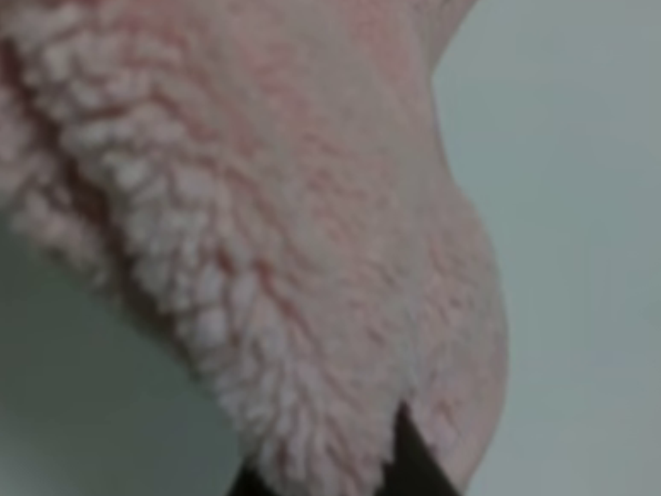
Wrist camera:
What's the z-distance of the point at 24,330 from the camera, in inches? Roughly 9.1 in
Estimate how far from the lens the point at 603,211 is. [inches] Roughly 11.4 in
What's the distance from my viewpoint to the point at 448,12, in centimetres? Roughly 25.4 cm
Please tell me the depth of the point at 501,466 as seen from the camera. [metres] Roughly 0.294 m
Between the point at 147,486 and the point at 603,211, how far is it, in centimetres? Roughly 14.2 cm
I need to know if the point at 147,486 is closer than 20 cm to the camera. No
